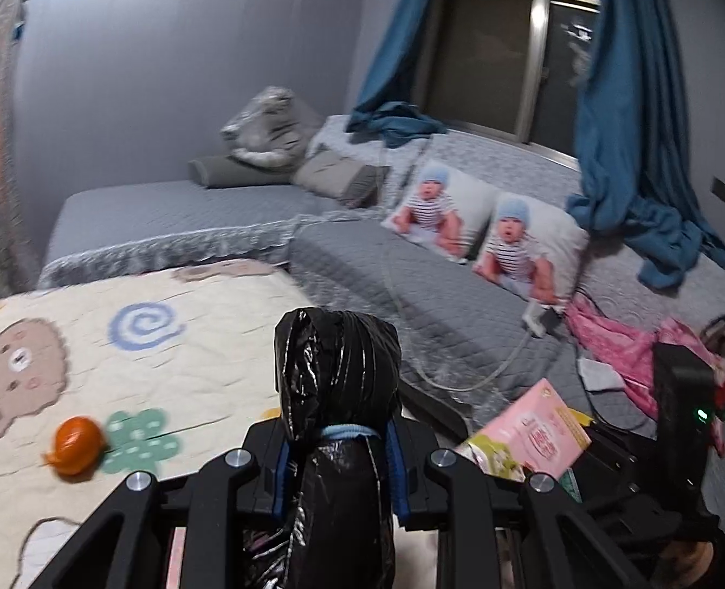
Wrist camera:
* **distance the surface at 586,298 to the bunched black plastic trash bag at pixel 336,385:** 132 cm
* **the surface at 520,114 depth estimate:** 158 cm
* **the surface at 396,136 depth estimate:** 166 cm
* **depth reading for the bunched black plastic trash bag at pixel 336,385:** 10 cm
